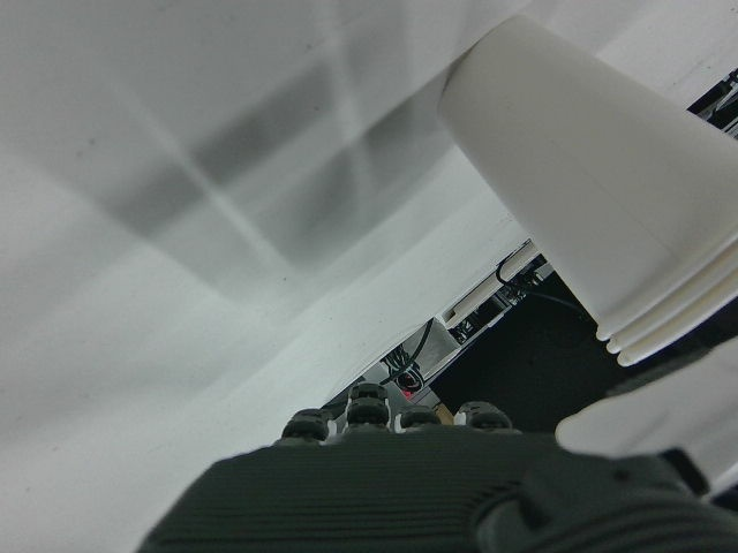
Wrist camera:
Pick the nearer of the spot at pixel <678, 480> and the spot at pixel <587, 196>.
the spot at pixel <678, 480>

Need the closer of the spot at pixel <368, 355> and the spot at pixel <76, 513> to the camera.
the spot at pixel <76, 513>

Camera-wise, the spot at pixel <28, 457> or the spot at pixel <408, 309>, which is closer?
the spot at pixel <28, 457>

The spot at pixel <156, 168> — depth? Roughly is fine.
14 cm

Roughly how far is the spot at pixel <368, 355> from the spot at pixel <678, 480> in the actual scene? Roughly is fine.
41 cm

